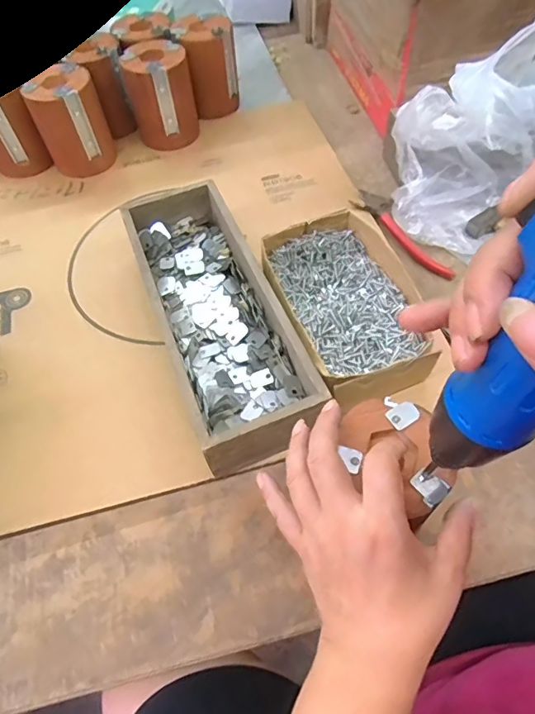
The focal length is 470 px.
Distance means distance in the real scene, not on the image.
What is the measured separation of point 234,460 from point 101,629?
0.149 metres

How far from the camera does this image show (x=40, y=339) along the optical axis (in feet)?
1.523

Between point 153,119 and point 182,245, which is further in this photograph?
point 153,119

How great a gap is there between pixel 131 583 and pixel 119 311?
10.06 inches

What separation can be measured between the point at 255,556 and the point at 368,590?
5.58 inches

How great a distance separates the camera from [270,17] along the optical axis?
0.793 meters

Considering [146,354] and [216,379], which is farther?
[146,354]

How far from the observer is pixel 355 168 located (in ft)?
1.953

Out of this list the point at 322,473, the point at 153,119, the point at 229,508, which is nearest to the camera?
the point at 322,473

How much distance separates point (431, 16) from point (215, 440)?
474 mm

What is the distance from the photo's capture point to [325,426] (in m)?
0.278

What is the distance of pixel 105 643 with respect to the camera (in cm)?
33.0

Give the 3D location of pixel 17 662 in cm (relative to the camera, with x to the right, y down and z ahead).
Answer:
(-17.3, 21.1, 32.8)

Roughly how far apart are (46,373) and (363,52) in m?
0.563

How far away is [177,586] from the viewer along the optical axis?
35.0 centimetres

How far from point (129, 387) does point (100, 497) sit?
99 millimetres

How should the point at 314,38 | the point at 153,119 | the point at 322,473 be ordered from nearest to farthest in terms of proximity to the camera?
1. the point at 322,473
2. the point at 153,119
3. the point at 314,38

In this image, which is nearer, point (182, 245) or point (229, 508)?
point (229, 508)

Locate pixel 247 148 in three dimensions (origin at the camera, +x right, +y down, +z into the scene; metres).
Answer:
(-0.026, -0.272, 0.616)

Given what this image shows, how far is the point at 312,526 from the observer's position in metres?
0.265

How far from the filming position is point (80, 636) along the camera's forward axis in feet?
1.097

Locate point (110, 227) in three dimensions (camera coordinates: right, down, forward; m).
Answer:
(-0.180, -0.148, 0.541)

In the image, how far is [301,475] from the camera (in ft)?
0.910
